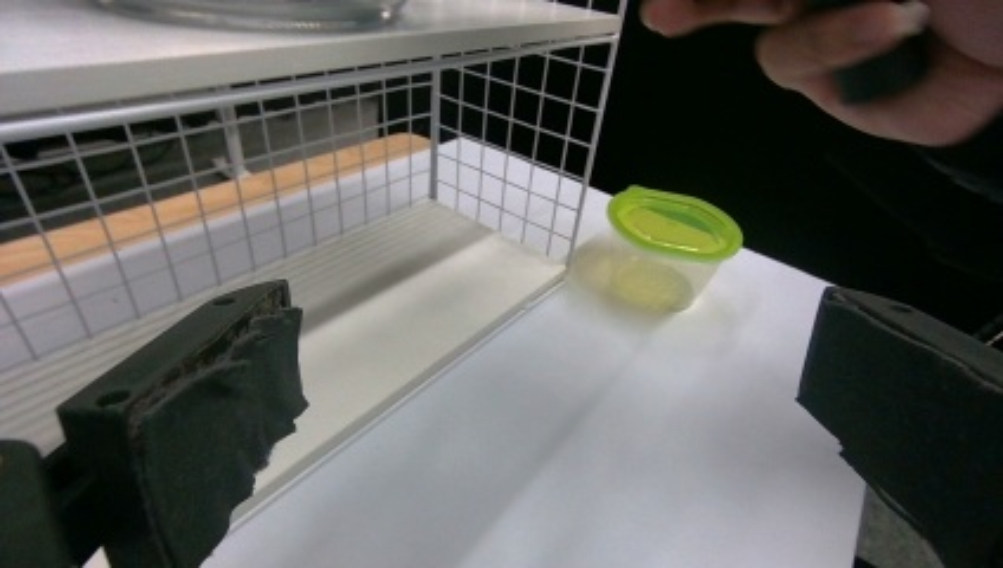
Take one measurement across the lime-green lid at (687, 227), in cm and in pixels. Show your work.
Physical size ≈ 10.1 cm
Endpoints: (610, 210), (742, 239)
Size in pixels = √((742 − 610)² + (239 − 210)²) = 135 px
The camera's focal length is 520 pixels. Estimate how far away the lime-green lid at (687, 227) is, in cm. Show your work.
Depth = focal length × physical size / size in pixels = 520 × 10.1 / 135 = 38.9 cm
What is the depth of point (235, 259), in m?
0.385
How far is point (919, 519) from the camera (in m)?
0.071
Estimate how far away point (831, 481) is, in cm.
29.2
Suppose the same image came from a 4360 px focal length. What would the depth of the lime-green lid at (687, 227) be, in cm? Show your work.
Depth = focal length × physical size / size in pixels = 4360 × 10.1 / 135 = 326.2 cm
